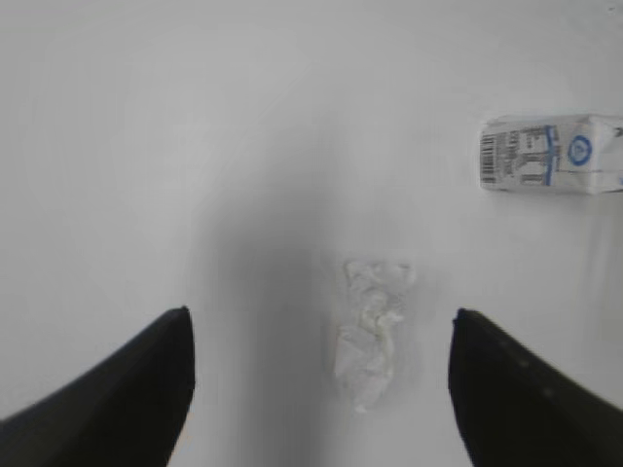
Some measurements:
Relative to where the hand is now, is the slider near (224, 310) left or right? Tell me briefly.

The camera can't see the slider from here.

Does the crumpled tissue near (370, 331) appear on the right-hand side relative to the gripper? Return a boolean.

True

